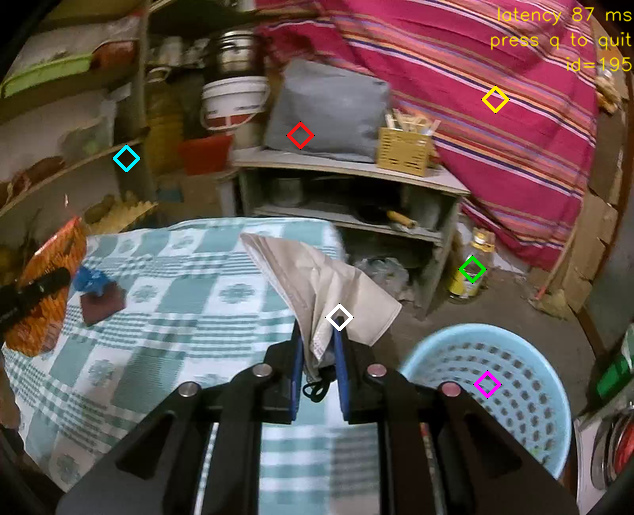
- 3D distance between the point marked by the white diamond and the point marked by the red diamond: 85.1 cm.
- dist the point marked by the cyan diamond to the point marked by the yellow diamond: 155.4 cm.
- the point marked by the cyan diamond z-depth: 68.6 cm.
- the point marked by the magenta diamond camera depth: 25.8 cm.
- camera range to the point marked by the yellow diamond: 65.9 cm.
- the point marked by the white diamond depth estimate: 11.9 cm.
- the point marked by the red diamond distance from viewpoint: 81.3 cm.
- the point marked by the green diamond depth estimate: 90.9 cm.
